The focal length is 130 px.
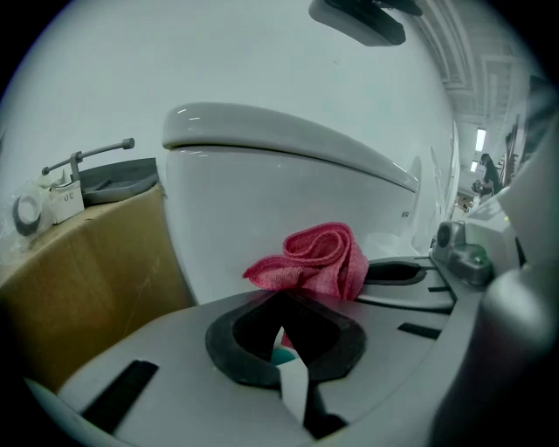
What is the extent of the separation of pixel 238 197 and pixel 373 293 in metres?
0.12

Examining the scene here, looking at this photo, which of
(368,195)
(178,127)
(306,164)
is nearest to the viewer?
(178,127)

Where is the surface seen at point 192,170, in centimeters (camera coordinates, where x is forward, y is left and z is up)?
(7.8, 6.0, 3.6)

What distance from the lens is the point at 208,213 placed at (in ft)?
0.30

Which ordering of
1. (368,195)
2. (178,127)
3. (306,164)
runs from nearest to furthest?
(178,127) → (306,164) → (368,195)

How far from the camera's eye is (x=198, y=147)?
0.08 m

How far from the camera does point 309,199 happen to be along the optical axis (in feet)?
0.36

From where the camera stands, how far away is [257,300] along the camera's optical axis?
0.08 metres

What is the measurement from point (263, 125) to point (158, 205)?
24.8 cm

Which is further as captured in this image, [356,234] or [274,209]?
[356,234]

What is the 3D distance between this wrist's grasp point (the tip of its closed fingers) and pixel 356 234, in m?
0.09

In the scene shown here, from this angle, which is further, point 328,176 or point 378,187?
point 378,187

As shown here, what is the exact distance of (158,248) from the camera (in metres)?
0.19

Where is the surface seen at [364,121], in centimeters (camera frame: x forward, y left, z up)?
(27.7, -23.3, 28.0)

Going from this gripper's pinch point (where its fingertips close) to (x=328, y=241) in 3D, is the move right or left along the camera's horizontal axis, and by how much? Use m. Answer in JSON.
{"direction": "right", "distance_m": 0.034}

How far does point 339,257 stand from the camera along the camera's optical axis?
0.10 m

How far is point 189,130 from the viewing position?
0.07 metres

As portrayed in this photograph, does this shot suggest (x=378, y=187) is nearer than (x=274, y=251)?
No

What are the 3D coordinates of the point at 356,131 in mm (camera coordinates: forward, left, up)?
(278, -200, 239)

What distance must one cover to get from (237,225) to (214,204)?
0.077 ft

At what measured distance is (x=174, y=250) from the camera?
0.867 ft

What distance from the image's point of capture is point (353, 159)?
11.1 cm

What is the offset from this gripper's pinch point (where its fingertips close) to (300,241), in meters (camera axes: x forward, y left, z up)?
(0.000, -0.009, 0.037)

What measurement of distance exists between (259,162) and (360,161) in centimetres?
9.9

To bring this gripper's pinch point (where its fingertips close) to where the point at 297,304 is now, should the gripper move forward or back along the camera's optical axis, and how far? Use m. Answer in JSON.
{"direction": "back", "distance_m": 0.028}

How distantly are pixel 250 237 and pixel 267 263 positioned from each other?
0.03 meters

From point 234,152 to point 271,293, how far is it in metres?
0.11
